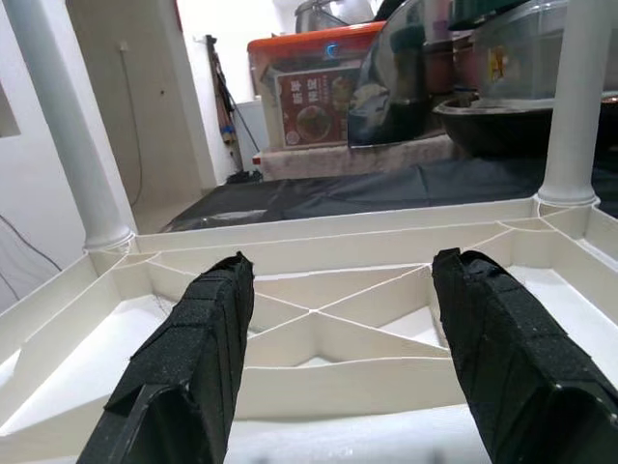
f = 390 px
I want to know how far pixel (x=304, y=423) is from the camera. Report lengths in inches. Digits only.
7.6

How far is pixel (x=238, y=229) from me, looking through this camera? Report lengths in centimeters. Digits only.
41.2

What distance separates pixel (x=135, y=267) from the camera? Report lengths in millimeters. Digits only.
371

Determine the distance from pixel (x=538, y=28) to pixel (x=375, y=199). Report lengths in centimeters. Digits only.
35.4

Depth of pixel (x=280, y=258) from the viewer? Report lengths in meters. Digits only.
0.368

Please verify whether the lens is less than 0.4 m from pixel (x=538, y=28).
No.

